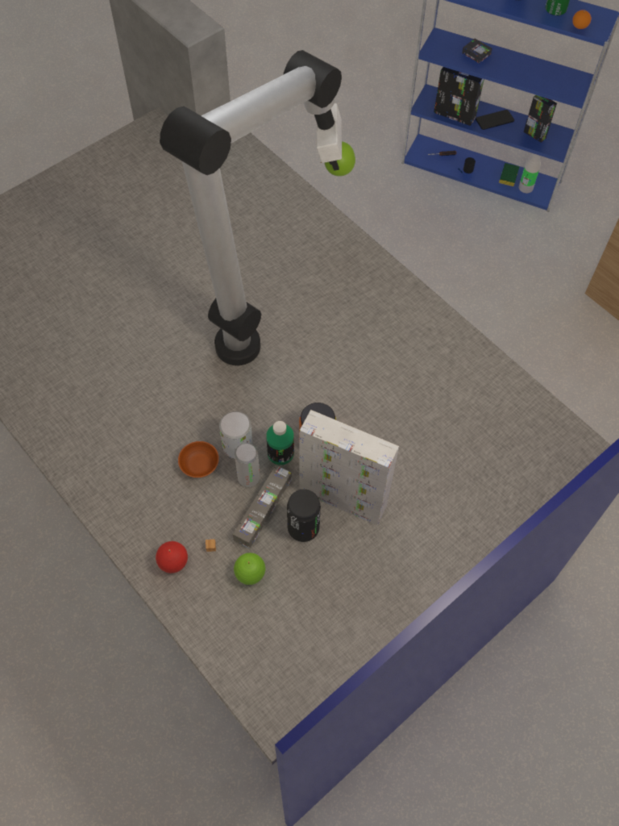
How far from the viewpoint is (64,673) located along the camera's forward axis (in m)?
2.747

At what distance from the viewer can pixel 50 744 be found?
2.644 metres

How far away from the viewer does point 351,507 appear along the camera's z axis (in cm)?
207.2

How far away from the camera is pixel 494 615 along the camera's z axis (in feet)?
7.591

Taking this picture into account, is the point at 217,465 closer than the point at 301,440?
No

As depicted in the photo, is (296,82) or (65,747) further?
(65,747)

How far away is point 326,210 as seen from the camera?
8.430 ft

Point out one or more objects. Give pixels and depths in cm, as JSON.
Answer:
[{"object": "bowl", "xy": [198, 459], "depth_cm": 216.5}, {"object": "bottle", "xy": [280, 444], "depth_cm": 208.0}]

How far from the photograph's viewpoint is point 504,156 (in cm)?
385.5

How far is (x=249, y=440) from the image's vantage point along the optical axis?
2125mm

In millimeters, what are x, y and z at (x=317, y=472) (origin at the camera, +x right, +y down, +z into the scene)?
(19, 132, 1994)

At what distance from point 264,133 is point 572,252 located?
1.412 meters

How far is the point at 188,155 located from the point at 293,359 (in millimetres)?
781

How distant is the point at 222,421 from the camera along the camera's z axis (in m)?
2.096

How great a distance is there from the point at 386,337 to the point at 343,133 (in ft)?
6.122

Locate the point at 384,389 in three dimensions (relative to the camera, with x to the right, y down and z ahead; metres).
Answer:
(0.189, -0.060, 2.274)

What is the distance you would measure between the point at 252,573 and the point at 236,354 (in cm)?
59.3

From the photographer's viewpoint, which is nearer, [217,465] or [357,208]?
[217,465]
